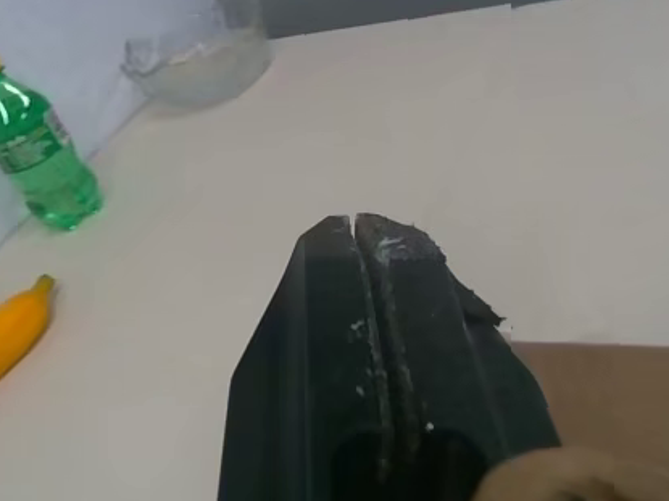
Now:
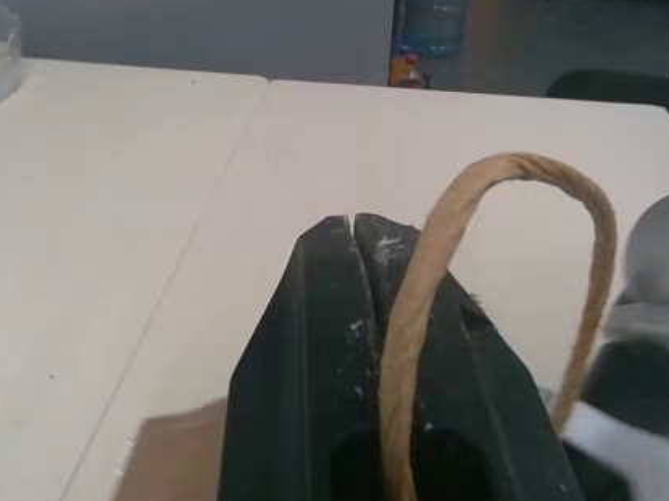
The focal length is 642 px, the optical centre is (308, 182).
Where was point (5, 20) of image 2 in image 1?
[247, 6]
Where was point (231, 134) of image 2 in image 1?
[478, 70]
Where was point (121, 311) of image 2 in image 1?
hidden
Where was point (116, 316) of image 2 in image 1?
hidden
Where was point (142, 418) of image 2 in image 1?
hidden
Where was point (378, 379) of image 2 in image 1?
on the gripper
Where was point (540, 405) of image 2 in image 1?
on the gripper
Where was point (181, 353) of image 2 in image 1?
hidden
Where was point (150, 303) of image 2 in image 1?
hidden
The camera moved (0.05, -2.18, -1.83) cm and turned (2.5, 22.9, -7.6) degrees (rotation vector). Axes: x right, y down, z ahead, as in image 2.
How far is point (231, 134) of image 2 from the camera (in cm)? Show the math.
Same point in image 1: (478, 70)
Lens distortion: small
Without the rotation = (478, 70) rotated by (-2.5, -22.9, 7.6) degrees = (229, 107)
Disparity in y = 107 − 134 = -27 px
Pixels from centre = 107 − 182 = -75 px
Depth = (focal length × move down − pixels from centre × move ahead) ÷ disparity = (642 × (-2.18) − (-75) × (-1.83)) ÷ (-27) = (-1399.56 − 137.25) ÷ (-27) = -1536.81 ÷ (-27) = 56.9 cm
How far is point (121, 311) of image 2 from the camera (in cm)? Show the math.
Same point in image 1: hidden, so can't triangulate
Depth by eye ≈ 39.5 cm
